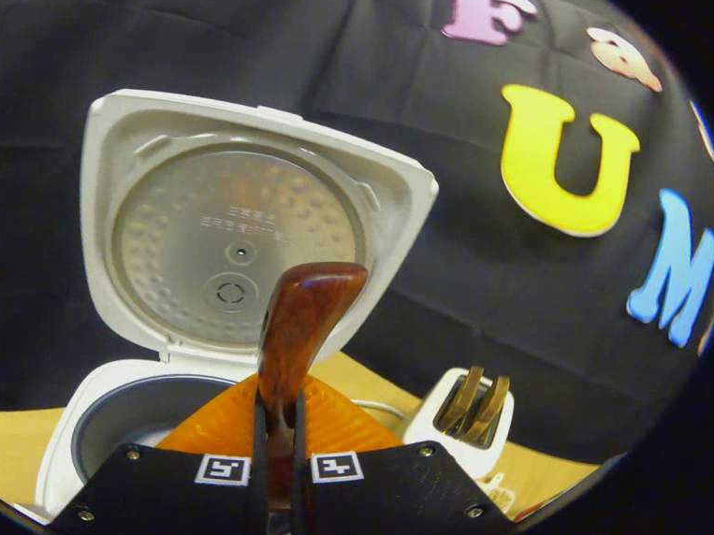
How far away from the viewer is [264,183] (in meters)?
0.18

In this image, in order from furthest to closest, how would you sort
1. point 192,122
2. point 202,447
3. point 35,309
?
point 35,309 > point 192,122 > point 202,447

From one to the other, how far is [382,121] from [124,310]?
0.72m

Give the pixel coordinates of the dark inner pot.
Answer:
(125, 413)

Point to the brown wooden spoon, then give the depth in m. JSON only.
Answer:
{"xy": [298, 325], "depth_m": 0.090}

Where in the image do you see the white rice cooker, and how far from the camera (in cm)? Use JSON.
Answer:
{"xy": [238, 221], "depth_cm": 18.8}

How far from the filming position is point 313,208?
0.20 metres

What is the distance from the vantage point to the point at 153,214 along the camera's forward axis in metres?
0.16

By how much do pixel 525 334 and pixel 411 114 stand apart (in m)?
0.61

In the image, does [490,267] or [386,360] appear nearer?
[490,267]

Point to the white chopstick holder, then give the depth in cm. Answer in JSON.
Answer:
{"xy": [468, 423], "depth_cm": 27.2}

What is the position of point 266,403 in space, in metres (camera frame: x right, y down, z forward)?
(-0.033, 0.063, 0.106)

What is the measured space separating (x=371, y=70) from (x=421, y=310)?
2.366 feet

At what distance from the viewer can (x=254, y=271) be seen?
212 mm

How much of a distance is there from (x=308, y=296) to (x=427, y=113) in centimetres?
69.9

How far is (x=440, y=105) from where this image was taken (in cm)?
60.2

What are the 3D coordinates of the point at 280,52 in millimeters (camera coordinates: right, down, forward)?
(-164, -673, 613)

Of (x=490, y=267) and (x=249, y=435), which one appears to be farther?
(x=490, y=267)

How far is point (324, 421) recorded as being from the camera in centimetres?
9.9

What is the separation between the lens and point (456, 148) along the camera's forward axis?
59.8 cm

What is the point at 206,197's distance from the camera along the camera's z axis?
172 mm
